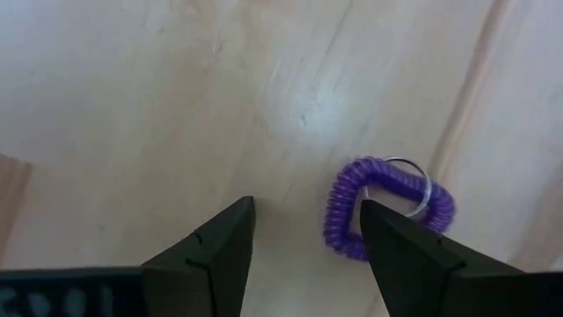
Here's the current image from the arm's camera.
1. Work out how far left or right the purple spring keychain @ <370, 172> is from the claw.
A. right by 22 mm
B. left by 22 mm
A.
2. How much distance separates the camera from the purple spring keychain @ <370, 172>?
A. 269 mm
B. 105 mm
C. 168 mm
B.
